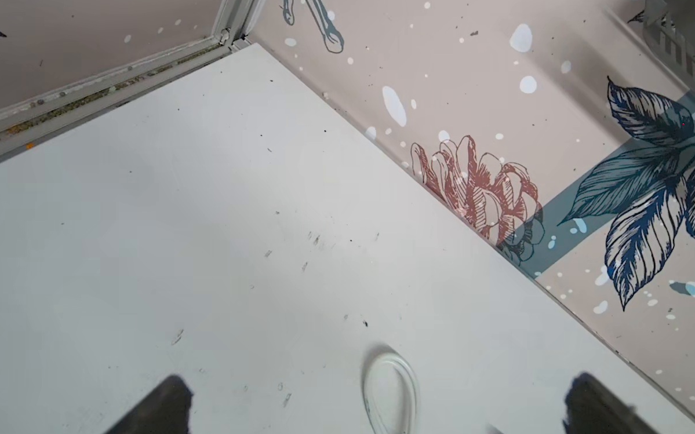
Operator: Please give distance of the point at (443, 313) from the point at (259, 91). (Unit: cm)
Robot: 36.0 cm.
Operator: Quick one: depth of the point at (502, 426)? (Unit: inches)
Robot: 17.5 in.
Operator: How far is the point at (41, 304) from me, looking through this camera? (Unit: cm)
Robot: 29.1 cm.
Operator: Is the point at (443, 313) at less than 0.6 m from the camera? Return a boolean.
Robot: True
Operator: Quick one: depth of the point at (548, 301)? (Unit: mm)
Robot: 623 mm.
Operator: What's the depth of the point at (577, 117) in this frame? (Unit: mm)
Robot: 514 mm.
